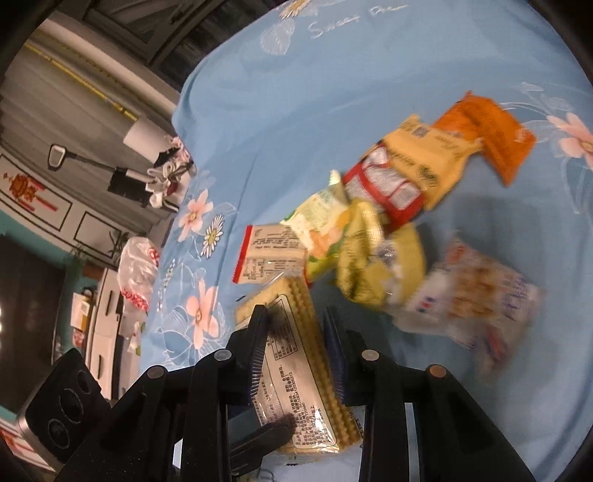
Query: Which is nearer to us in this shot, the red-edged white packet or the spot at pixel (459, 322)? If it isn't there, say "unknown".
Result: Comparing the red-edged white packet and the spot at pixel (459, 322), the smaller distance from the camera belongs to the spot at pixel (459, 322).
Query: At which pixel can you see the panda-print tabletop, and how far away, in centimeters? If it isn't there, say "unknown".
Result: unknown
